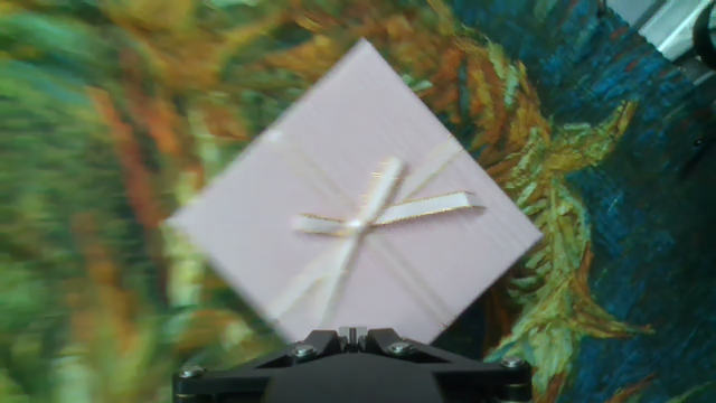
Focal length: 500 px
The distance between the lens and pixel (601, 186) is 374 mm.
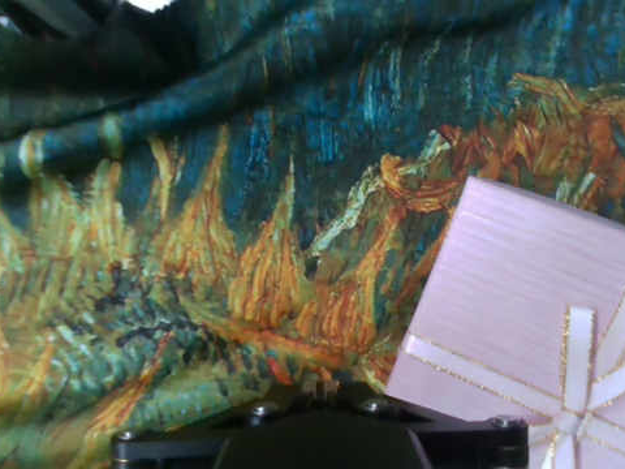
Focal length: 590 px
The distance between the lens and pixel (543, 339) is 232 mm.
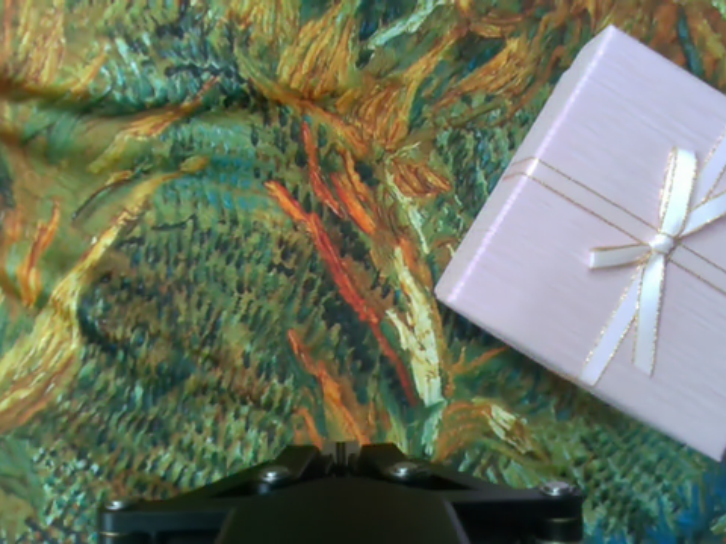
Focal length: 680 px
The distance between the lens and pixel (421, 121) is 375 mm.
